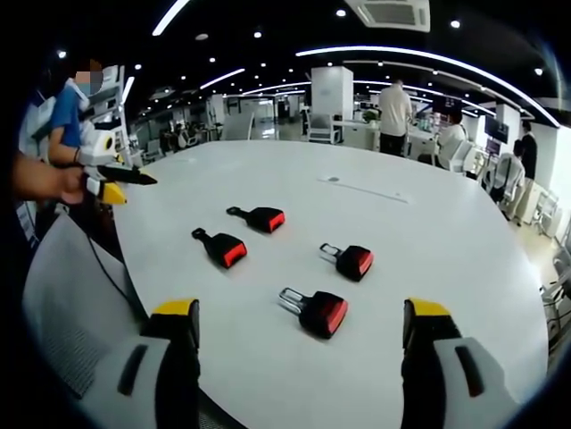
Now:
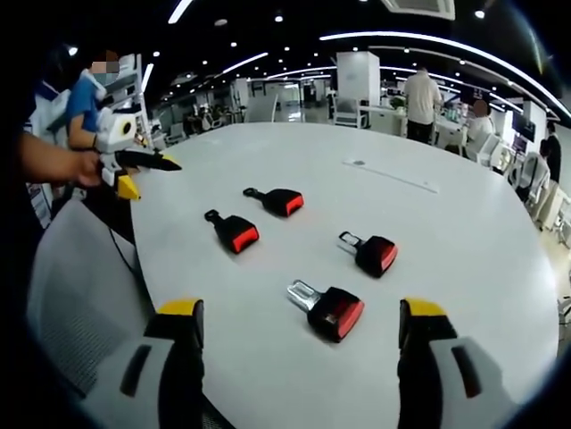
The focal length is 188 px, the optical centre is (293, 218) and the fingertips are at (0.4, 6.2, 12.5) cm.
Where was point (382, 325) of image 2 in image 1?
[366, 322]
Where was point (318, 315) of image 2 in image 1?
[309, 316]
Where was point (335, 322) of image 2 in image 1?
[325, 320]
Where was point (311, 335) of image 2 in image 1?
[302, 335]
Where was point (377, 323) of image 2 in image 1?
[361, 321]
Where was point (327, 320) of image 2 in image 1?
[317, 319]
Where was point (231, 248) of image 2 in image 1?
[222, 263]
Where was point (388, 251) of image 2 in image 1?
[365, 258]
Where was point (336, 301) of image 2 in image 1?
[323, 304]
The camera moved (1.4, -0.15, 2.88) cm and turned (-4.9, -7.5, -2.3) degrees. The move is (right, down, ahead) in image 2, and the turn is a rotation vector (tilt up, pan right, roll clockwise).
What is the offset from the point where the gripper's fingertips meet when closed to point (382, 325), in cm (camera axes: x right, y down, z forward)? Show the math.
Match in image 1: (366, 322)
Lens distortion: too large to triangulate
Depth by eye ≈ 16.9 cm
Right of the camera ≈ 10.0 cm
Down from the camera ≈ 12.0 cm
From the fingertips = (right, down, depth) − fingertips = (10.0, 12.0, 16.9) − (0.4, 6.2, 12.5) = (9.6, 5.8, 4.4) cm
Would closing now pinch that exact spot? no
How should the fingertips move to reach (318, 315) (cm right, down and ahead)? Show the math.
Match in image 1: (309, 316)
Lens distortion: small
Without the rotation = (309, 316) rotated by (4.9, 7.5, 2.3) degrees = (329, 299)
Shift in y = 299 − 315 = -16 px
Pixels from centre = 299 − 218 = 81 px
Depth = (focal length × move down − pixels from centre × move ahead) / shift = (188 × (-0.15) − 81 × 2.88) / (-16) = (-28.2 − 233.28) / (-16) = -261.48 / (-16) = 16.3 cm
Right of the camera ≈ 2.5 cm
Down from the camera ≈ 9.4 cm
From the fingertips = (right, down, depth) − fingertips = (2.5, 9.4, 16.3) − (0.4, 6.2, 12.5) = (2.1, 3.2, 3.8) cm
Would closing now pinch that exact spot? no
